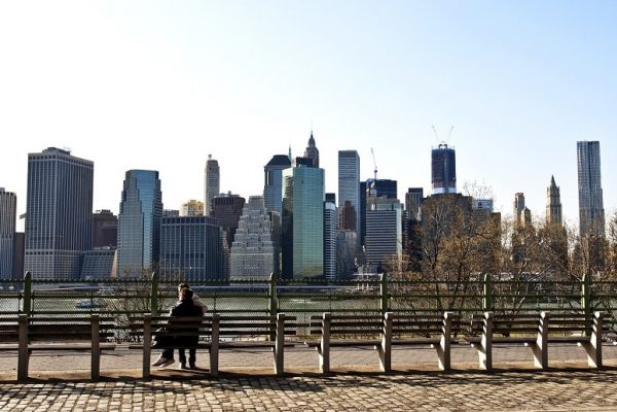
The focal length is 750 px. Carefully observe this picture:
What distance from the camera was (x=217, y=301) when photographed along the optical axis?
19.7 metres

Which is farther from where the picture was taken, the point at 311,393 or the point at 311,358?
the point at 311,358

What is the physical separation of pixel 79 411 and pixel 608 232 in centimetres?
3914

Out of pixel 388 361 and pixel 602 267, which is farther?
pixel 602 267

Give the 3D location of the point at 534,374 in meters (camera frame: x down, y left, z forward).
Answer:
(2.78, -3.74, 12.41)

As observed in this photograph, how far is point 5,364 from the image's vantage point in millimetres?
13445

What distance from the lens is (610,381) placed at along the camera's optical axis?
11.6 meters

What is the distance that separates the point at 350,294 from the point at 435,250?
17179 millimetres

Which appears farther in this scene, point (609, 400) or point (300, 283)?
point (300, 283)

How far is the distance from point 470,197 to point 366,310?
87.2 feet

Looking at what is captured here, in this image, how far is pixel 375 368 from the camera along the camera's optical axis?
41.9 feet

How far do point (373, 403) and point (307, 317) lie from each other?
10.5 m

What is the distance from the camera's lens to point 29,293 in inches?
644

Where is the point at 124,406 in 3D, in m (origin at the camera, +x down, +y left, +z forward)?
(2.49, 2.28, 9.33)

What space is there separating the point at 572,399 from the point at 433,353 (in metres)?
5.46

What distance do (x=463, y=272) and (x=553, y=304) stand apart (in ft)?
24.2

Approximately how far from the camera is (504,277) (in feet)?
125

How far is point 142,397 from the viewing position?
9938 millimetres

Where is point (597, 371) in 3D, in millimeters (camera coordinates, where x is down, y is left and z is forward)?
(2819, -4944, 12812)

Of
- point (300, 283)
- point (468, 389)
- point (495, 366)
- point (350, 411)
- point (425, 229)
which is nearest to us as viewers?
point (350, 411)

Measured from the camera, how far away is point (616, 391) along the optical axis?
1060 cm

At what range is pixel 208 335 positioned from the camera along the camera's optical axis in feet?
40.6

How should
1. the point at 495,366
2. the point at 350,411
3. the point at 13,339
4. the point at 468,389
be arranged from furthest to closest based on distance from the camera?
the point at 13,339
the point at 495,366
the point at 468,389
the point at 350,411
